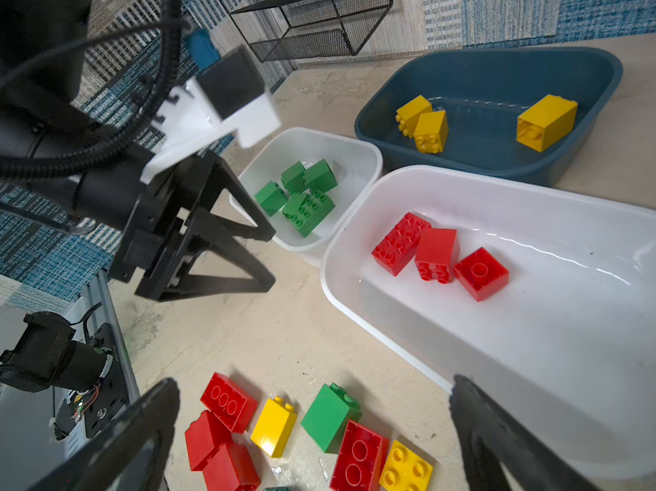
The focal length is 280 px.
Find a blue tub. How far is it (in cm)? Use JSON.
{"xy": [482, 75], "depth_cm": 35.4}
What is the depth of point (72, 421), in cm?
44.7
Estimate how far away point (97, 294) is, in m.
0.65
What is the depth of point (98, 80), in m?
0.59
